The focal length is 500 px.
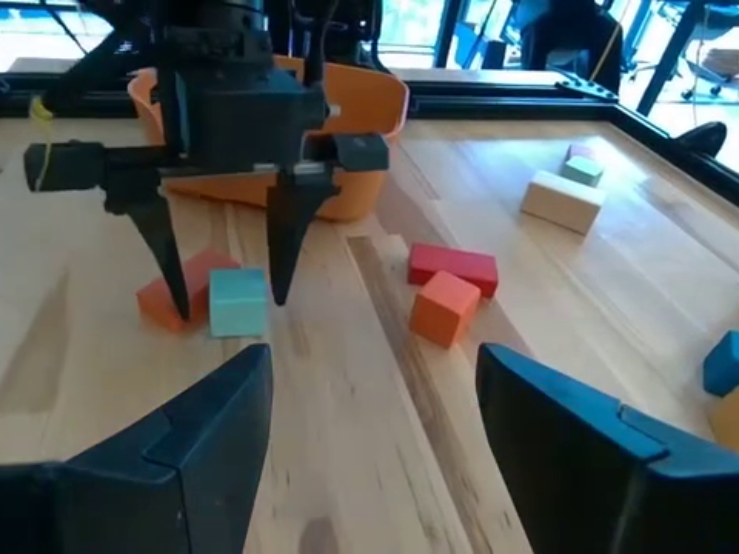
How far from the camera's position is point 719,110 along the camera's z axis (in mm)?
3464

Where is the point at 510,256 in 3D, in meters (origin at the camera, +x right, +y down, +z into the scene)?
(0.108, -0.016, 0.397)

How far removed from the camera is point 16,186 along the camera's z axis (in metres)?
0.37

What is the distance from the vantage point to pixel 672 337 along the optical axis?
13.79 inches

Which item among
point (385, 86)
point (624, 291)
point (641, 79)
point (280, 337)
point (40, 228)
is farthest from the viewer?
point (641, 79)

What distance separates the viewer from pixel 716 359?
12.41 inches

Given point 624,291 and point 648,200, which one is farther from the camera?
point 648,200

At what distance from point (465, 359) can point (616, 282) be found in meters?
0.16

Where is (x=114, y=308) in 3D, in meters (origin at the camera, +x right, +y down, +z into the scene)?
(-0.154, 0.019, 0.291)

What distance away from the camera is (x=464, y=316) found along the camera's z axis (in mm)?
297

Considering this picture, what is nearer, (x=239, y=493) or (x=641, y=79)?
(x=239, y=493)

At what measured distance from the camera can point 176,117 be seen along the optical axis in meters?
0.23

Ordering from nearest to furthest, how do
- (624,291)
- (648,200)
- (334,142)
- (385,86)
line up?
(334,142), (624,291), (385,86), (648,200)

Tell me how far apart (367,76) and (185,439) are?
0.42 meters

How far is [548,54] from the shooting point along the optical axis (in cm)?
271.2

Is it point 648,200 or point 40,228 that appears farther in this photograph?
point 648,200

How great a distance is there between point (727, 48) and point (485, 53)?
7.770 ft

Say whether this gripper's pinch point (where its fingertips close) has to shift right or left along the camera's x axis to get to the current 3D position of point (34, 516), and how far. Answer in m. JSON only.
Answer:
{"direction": "left", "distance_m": 0.027}

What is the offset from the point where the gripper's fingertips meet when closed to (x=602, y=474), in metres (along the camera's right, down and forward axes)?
(0.027, 0.007, -0.043)

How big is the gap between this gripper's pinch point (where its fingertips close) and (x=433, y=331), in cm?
20.1

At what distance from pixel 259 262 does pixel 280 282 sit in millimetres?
64

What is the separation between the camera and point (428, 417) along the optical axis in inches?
10.54

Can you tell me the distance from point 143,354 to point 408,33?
2.84 metres

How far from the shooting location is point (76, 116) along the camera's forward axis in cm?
47.6

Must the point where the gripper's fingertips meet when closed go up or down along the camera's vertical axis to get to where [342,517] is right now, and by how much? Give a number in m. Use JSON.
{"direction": "down", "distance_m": 0.087}

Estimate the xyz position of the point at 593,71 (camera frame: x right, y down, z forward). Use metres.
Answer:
(1.180, -1.090, 2.738)

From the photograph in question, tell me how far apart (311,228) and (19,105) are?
0.33 metres
